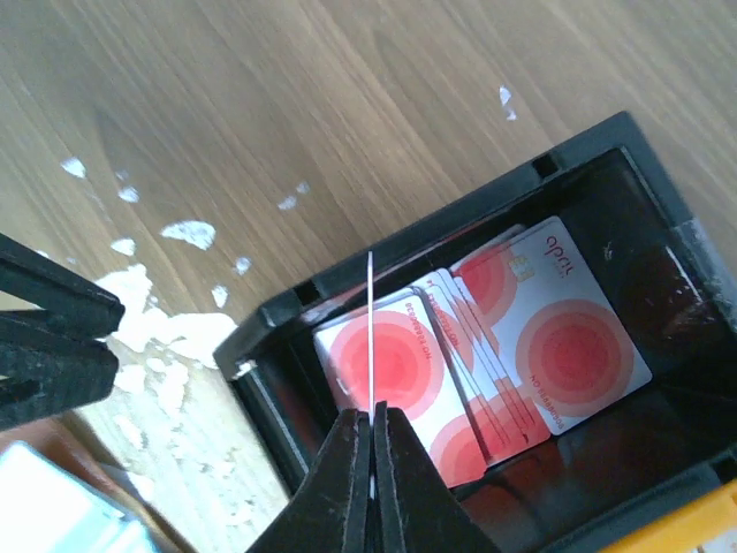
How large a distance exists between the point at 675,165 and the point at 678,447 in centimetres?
14.4

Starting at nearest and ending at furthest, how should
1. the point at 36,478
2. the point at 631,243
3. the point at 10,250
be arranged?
the point at 10,250, the point at 631,243, the point at 36,478

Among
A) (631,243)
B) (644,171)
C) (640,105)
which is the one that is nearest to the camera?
(644,171)

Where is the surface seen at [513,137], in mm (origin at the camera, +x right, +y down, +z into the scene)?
(73, -72, 229)

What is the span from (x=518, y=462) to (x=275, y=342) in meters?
0.12

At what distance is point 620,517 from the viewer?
0.461 ft

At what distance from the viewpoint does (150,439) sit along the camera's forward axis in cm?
22.4

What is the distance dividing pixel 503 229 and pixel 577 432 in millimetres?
97

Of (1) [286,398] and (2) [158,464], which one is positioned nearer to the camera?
(1) [286,398]

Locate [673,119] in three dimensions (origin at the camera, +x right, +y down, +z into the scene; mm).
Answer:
(155, -81, 227)

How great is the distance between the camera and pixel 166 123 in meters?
0.24

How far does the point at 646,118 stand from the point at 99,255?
29.0 cm

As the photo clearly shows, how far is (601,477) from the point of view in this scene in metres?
0.16

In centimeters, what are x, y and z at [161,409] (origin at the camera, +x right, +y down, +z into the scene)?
(-10.5, 6.6, 22.5)

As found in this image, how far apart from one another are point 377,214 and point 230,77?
10.7cm

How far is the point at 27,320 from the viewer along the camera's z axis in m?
0.12

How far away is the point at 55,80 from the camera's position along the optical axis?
24.0 cm

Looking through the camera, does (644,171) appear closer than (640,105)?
Yes

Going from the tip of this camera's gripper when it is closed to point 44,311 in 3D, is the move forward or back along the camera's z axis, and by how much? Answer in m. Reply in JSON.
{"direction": "forward", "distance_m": 0.031}

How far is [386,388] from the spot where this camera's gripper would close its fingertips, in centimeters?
11.2

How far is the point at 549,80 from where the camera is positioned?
0.759 ft

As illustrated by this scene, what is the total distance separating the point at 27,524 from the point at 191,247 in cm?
14.9

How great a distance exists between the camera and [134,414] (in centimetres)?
22.5

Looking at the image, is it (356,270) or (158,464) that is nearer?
(356,270)

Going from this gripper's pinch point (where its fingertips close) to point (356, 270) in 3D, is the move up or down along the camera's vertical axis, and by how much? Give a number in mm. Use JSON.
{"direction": "up", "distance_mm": 36}

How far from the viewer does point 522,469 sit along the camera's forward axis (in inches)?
7.80

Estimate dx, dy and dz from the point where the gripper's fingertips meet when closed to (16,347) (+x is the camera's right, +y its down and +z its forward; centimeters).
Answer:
(-7.8, -1.8, 0.2)
